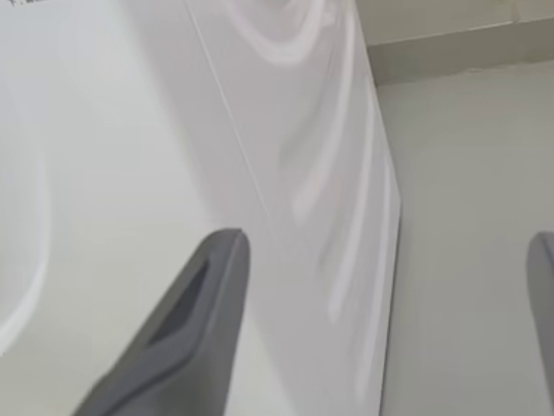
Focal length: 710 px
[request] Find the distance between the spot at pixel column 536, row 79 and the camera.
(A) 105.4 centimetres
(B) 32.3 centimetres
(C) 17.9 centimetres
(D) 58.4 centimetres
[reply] A
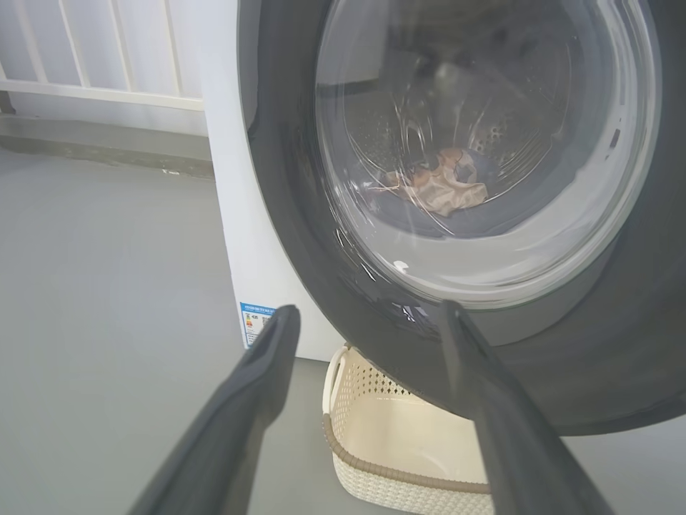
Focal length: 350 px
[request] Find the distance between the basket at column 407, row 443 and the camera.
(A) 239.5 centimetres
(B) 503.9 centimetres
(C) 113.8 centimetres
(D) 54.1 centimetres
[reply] D
